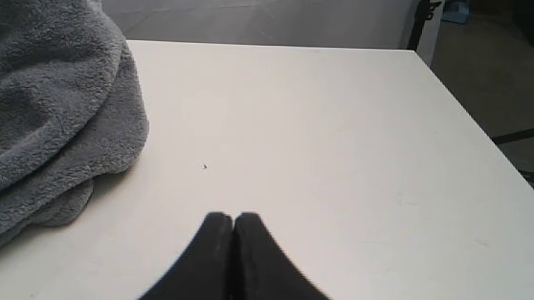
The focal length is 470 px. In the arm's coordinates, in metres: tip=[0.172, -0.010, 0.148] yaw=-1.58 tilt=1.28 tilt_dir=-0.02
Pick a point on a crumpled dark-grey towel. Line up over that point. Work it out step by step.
Crumpled dark-grey towel: pixel (16, 110)
Spot straight below the gripper: below the image
Error right in the image ≈ -0.147 m
Error up in the image ≈ 0.211 m
Image right, in the arm's axes = (cos(yaw), sin(yaw)) = (cos(-1.58), sin(-1.58)) = (-0.009, -1.000)
Image up, in the arm's axes = (-sin(yaw), cos(yaw)) = (1.000, -0.009)
Move = error right × image right + error up × image up = -0.147 × (-0.009, -1.000) + 0.211 × (1.000, -0.009) = (0.212, 0.145) m
Goal = tip + move = (0.172, -0.010) + (0.212, 0.145) = (0.384, 0.135) m
Length of the move = √(0.212² + 0.145²) = 0.257 m
Lined up to begin with (within 0.02 m)? 0.257 ≥ 0.02, so no
